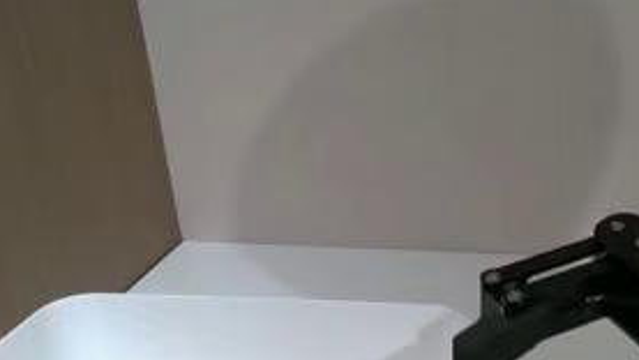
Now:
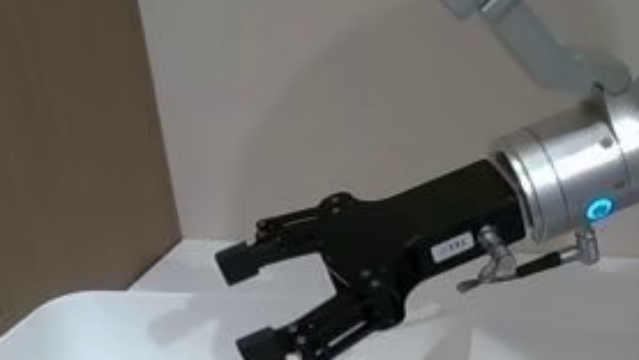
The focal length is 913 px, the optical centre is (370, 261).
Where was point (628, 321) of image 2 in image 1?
hidden
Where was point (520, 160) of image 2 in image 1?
moved
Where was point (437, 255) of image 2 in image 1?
moved
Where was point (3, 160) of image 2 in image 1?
[3, 162]
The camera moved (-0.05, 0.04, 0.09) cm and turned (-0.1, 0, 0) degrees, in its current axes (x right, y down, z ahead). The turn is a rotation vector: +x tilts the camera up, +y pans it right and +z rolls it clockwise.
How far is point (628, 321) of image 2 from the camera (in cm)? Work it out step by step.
Match in image 1: hidden, so can't triangulate
Depth by eye ≈ 77.2 cm
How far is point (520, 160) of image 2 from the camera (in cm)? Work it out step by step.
Match in image 1: it moved, so can't triangulate
Depth by eye ≈ 43.1 cm
